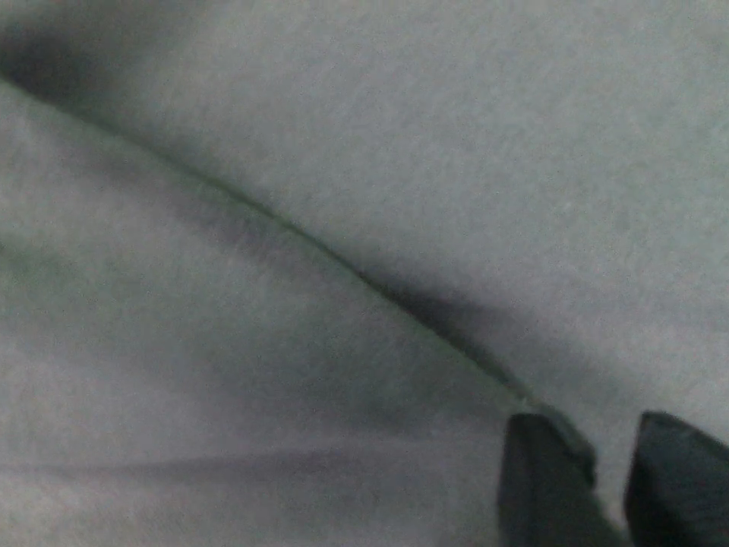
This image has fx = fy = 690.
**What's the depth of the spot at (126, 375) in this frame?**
146 mm

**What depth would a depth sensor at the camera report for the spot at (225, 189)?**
138 mm

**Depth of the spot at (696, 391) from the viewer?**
146 mm

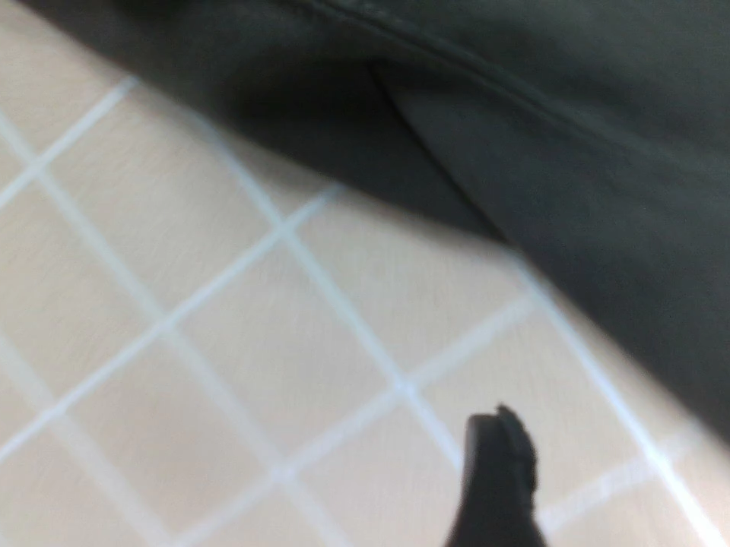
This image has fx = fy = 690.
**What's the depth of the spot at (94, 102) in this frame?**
166 mm

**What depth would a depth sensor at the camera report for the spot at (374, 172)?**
161 mm

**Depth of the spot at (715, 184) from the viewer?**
152 mm

